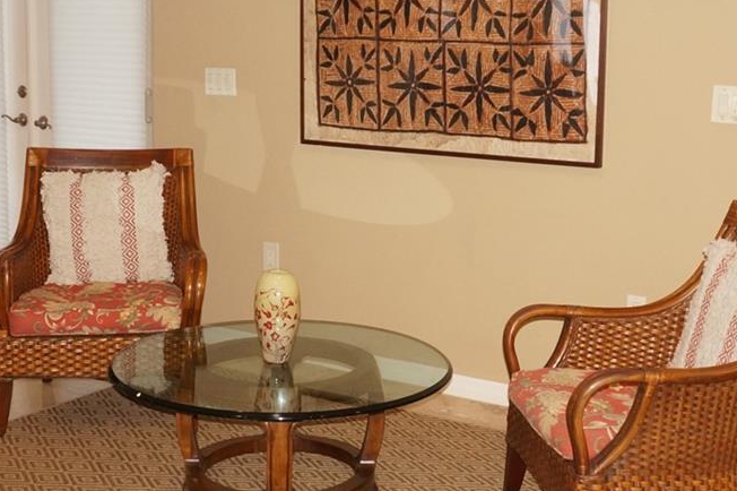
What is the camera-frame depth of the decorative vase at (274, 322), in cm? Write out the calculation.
Opposite edges: (276, 267), (276, 365)
True span across the line of sight ≈ 29.3 cm
Span in pixels = 365 − 267 = 98 px
Focal length ≈ 1200 px
Depth = focal length × true span ÷ span in pixels = 1200 × 29.3 ÷ 98 = 358.8 cm
